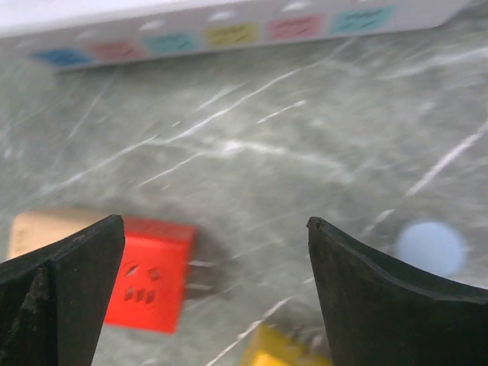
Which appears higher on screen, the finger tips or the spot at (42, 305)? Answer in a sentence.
The finger tips are higher in the photo.

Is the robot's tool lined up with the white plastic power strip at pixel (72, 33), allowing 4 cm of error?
Nope

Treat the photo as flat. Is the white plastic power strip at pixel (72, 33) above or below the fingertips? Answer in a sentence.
In the photo, the white plastic power strip at pixel (72, 33) is above the fingertips.

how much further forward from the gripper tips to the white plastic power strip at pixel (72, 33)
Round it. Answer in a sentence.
The remaining forward travel before the fingers are even with the white plastic power strip at pixel (72, 33) is 12 cm.

